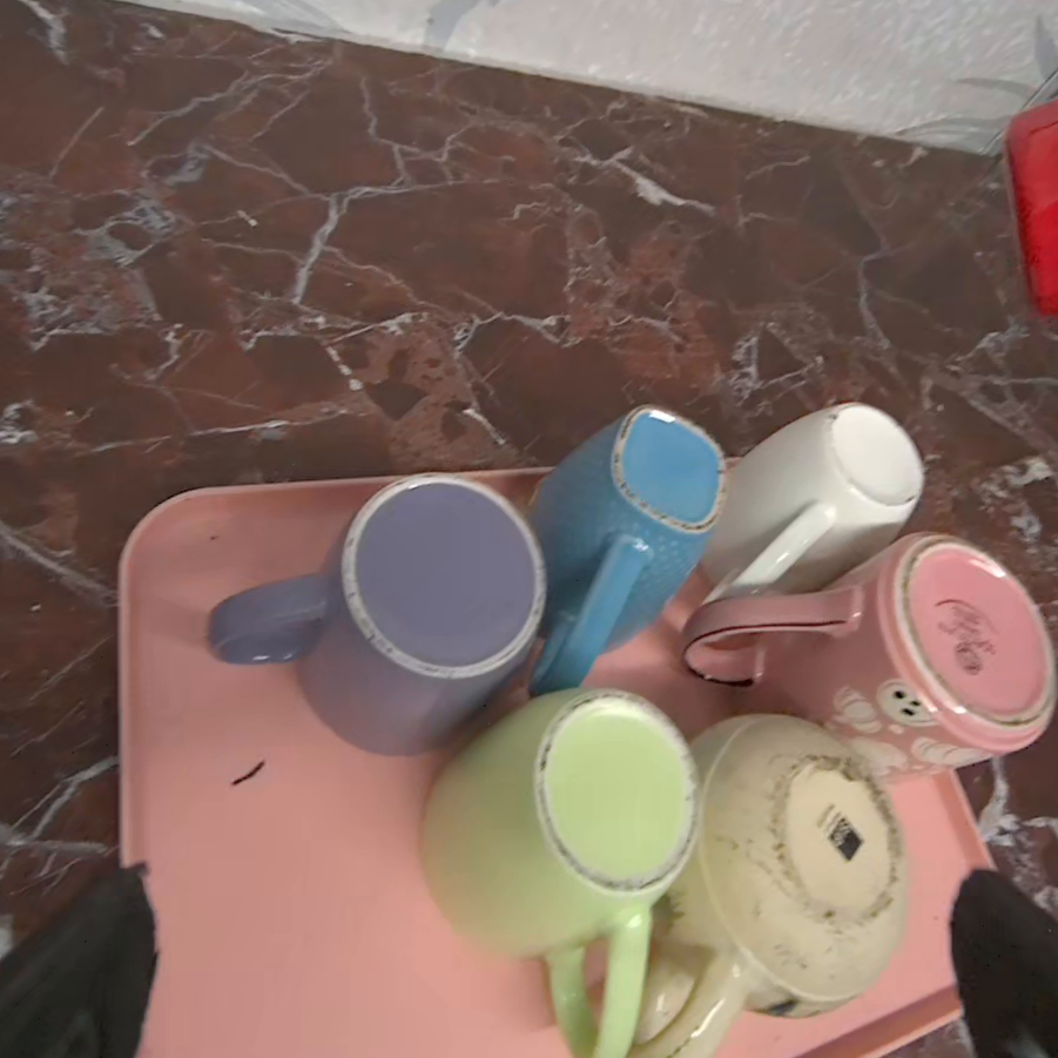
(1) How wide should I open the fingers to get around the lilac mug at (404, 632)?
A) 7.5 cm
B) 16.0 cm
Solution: A)
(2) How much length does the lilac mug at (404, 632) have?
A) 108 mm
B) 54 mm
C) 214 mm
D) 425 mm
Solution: A)
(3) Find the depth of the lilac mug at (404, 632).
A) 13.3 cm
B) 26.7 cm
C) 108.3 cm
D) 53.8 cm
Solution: B)
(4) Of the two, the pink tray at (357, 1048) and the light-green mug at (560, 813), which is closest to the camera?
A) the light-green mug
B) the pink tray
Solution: A)
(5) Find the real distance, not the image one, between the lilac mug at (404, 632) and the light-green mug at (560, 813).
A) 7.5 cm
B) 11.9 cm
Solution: A)
